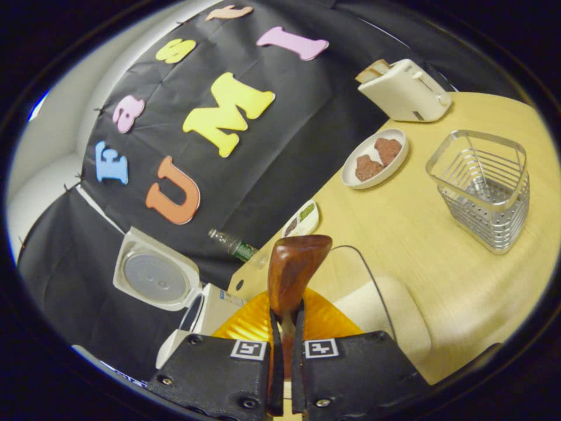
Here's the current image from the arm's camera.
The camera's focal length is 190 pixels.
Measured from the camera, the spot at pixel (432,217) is 21.3 centimetres away.
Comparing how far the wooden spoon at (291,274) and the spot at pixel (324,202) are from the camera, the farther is the spot at pixel (324,202).
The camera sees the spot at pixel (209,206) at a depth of 80.1 centimetres.
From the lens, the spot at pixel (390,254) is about 24.7 centimetres away.
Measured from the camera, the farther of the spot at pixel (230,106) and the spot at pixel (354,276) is the spot at pixel (230,106).
